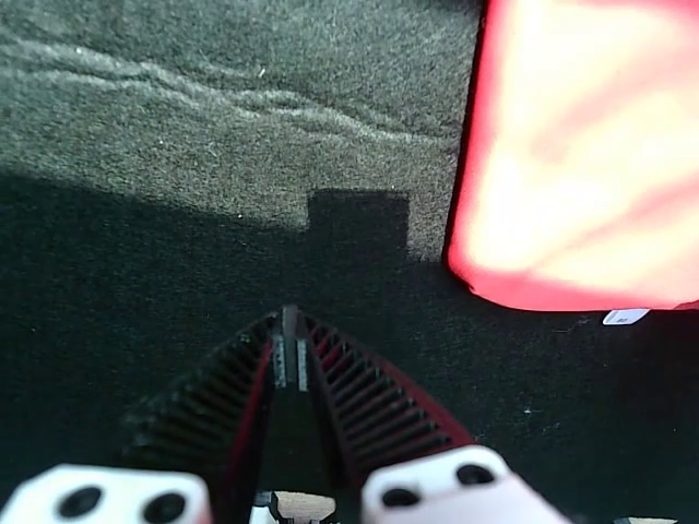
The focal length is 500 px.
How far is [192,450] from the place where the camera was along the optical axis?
0.084m

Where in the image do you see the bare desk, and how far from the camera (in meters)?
[164,132], 0.159 meters

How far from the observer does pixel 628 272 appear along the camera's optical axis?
0.187 m

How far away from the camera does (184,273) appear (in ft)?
0.606

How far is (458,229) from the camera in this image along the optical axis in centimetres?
17.9

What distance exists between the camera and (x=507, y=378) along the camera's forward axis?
22.2 cm

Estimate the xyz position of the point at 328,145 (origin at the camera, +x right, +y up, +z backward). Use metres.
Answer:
(-0.003, 0.036, -0.166)

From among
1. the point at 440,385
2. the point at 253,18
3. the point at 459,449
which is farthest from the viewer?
the point at 440,385

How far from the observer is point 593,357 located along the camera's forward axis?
0.219 m

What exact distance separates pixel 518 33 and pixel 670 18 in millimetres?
45

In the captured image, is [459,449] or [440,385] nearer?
[459,449]

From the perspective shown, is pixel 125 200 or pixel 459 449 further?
pixel 125 200

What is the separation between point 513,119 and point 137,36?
0.117 metres

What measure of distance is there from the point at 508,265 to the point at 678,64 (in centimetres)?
8.1

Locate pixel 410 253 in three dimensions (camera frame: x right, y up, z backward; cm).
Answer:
(2.7, 0.0, -18.9)

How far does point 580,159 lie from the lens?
165 millimetres

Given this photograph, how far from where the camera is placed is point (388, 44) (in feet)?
0.497

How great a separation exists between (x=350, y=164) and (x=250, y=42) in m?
0.049
